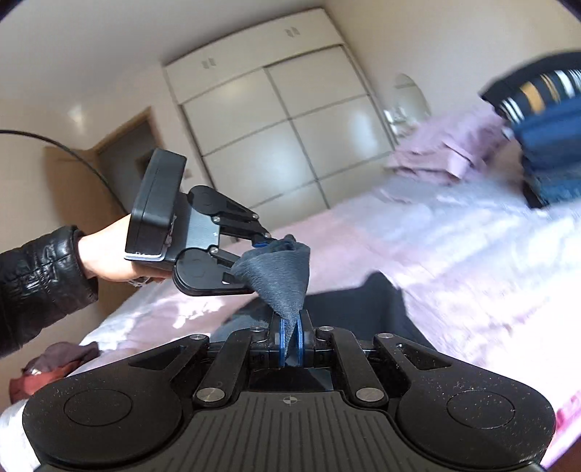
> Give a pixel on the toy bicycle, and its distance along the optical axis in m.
I don't see the toy bicycle anywhere in the frame.
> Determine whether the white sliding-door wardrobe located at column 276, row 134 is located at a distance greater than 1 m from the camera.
yes
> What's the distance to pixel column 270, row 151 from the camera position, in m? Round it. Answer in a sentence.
From the look of it, pixel column 270, row 151 is 2.3 m from the camera.
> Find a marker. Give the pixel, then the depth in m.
I can't see the marker here.
